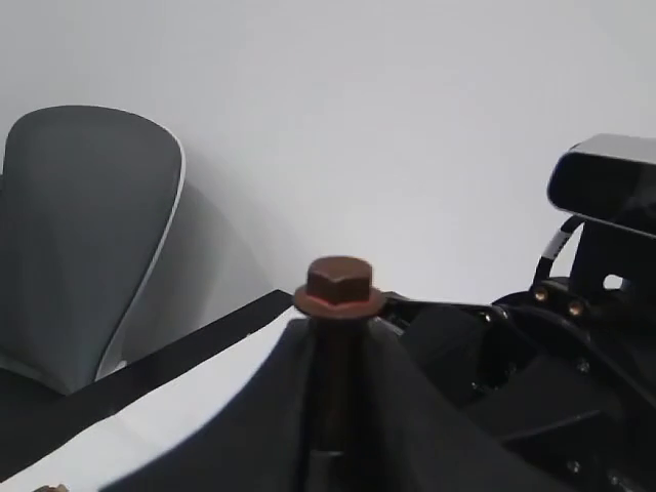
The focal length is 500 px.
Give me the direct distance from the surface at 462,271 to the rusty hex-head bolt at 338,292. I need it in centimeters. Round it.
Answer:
I'd say 66cm.
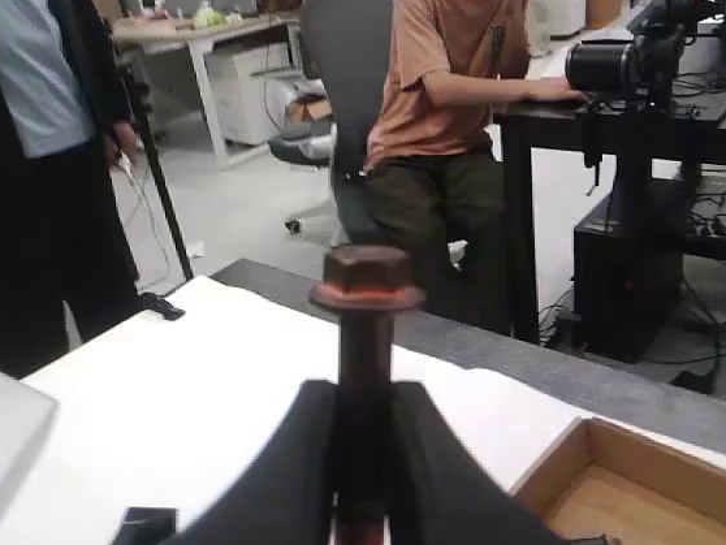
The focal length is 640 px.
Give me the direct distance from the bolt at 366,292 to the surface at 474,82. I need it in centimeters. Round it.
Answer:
I'd say 143cm.
